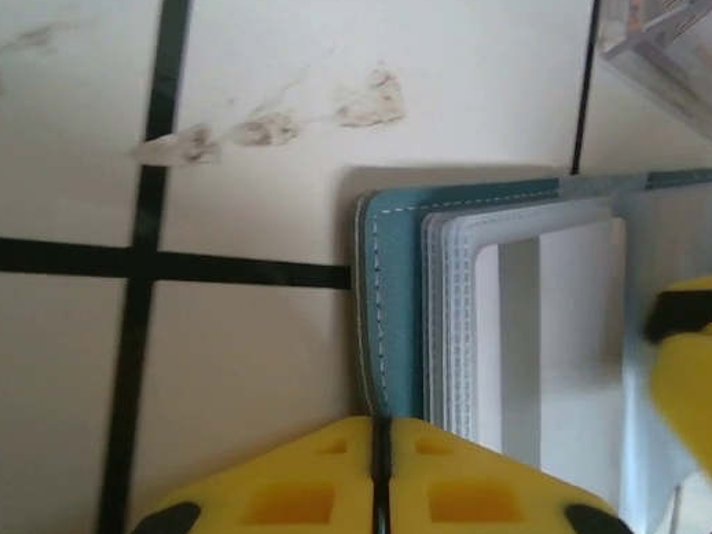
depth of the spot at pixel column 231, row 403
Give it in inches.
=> 3.3 inches
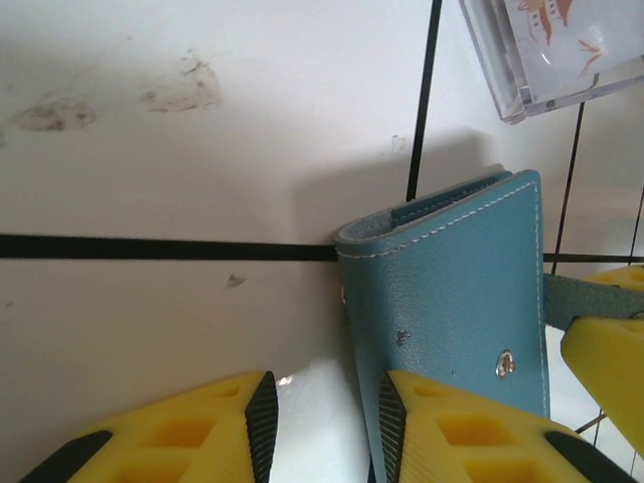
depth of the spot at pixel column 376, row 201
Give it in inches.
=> 4.2 inches
